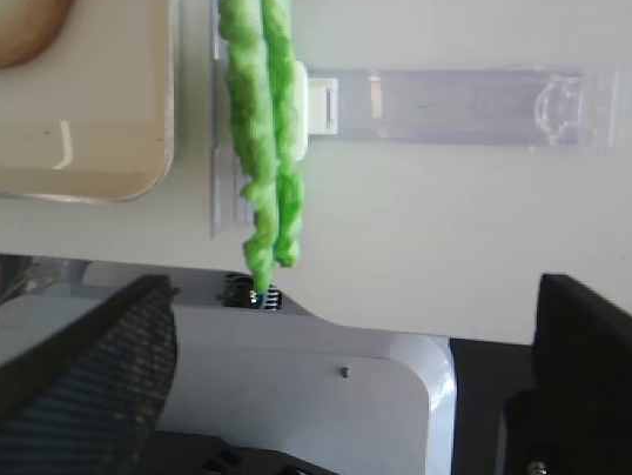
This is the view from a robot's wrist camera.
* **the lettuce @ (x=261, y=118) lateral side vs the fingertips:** Left.
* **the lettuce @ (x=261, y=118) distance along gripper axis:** 5 cm.
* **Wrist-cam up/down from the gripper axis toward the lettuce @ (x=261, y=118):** Up.
